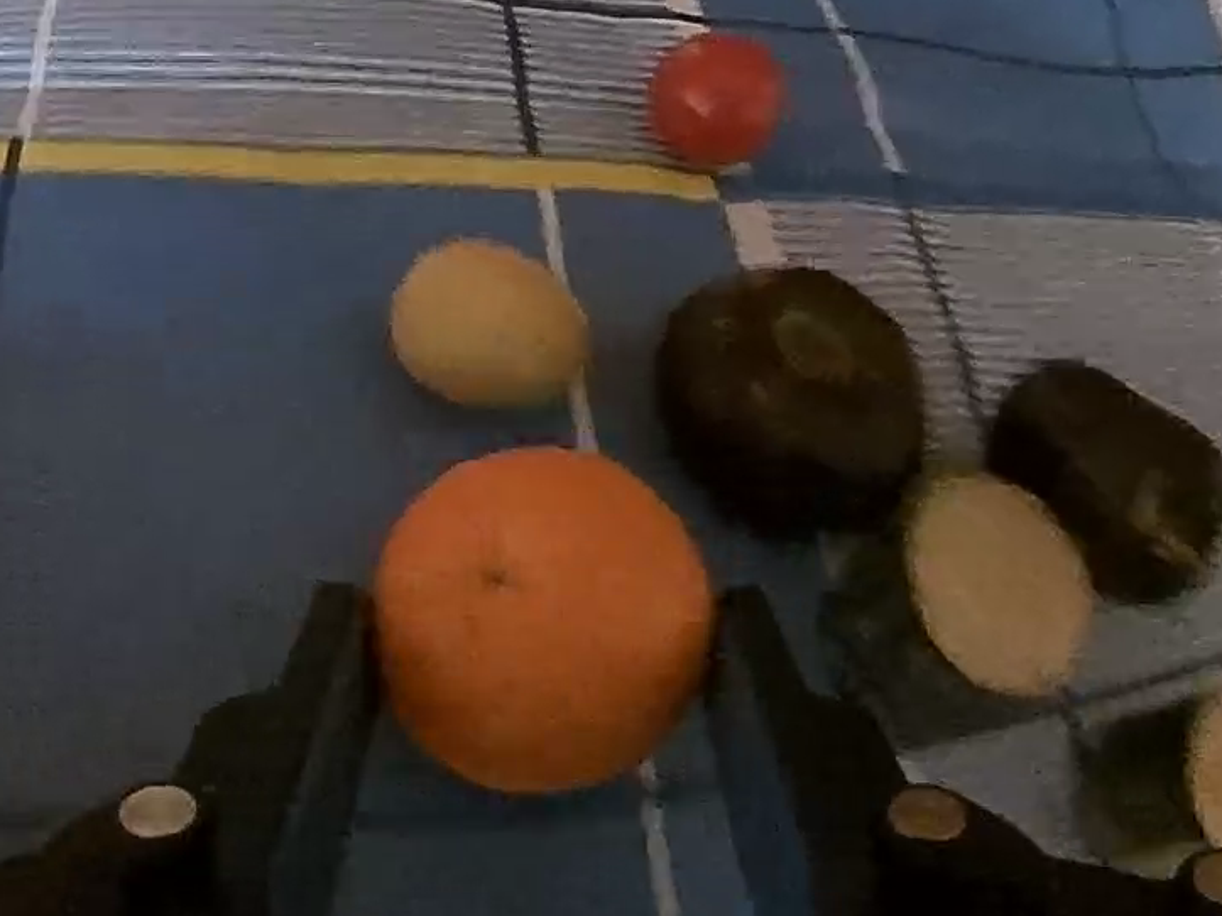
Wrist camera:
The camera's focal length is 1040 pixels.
Compute the depth of the tomato at (717, 98) in camera coordinates. Use cm. 18.8 centimetres
how wide would u say the potato at (485, 323) is
Use cm. 2.9 centimetres
To grasp the tomato at (717, 98), what opening width is needed? Use cm. 2.7 centimetres
At what distance from the camera does the blue checked bedsheet at (139, 447) appear? Use cm. 14.6 centimetres
Which one is closer to the lens, the orange at (540, 619) or the potato at (485, 323), in this image? the orange
Measure how far the orange at (540, 619) and the tomato at (717, 98) are from each other. Use cm. 11.9 centimetres
